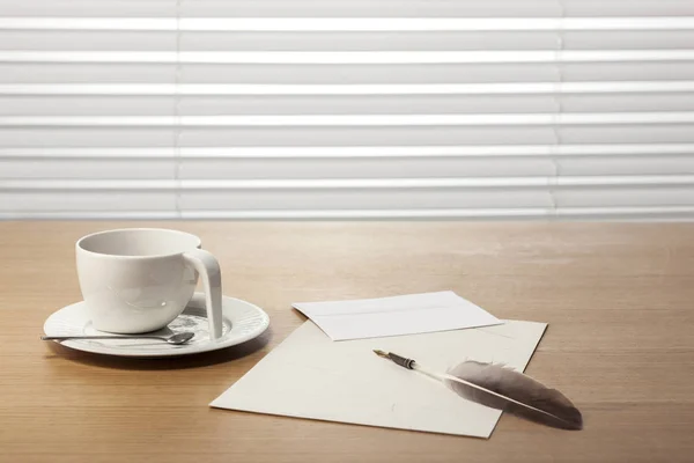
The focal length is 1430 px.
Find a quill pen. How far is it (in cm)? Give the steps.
Position in the image: (503, 390)
Endpoints: (374, 351), (582, 418)
Span in the image = √((582 − 374)² + (418 − 351)²) = 219 px
Physical span ≈ 13.9 cm
Distance from the camera = focal length × physical span ÷ span in the image = 1430 × 13.9 ÷ 219 = 90.8 cm
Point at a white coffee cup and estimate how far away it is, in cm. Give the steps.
Position in the image: (146, 279)
Endpoints: (78, 273), (221, 285)
Span in the image = √((221 − 78)² + (285 − 273)²) = 144 px
Physical span ≈ 10.0 cm
Distance from the camera = focal length × physical span ÷ span in the image = 1430 × 10.0 ÷ 144 = 99.3 cm
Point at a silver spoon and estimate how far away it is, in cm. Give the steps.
Position in the image: (164, 338)
Endpoints: (41, 337), (192, 338)
Span in the image = √((192 − 41)² + (338 − 337)²) = 151 px
Physical span ≈ 10.5 cm
Distance from the camera = focal length × physical span ÷ span in the image = 1430 × 10.5 ÷ 151 = 99.4 cm
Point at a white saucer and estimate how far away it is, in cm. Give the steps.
Position in the image: (187, 321)
Endpoints: (46, 335), (268, 323)
Span in the image = √((268 − 46)² + (335 − 323)²) = 222 px
Physical span ≈ 16.0 cm
Distance from the camera = focal length × physical span ÷ span in the image = 1430 × 16.0 ÷ 222 = 103.1 cm
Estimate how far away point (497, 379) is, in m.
0.923
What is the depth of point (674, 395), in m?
0.928
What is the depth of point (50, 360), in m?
0.974
